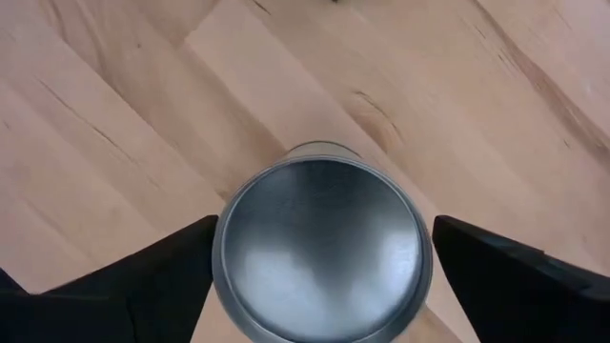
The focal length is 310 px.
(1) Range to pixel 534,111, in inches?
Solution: 6.8 inches
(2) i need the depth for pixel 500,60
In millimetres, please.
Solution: 171 millimetres
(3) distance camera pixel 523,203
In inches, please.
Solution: 7.1 inches
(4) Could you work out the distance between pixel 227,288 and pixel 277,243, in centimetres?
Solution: 2.1 centimetres
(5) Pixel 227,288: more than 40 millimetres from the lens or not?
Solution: Yes
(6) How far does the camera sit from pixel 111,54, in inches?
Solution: 7.3 inches
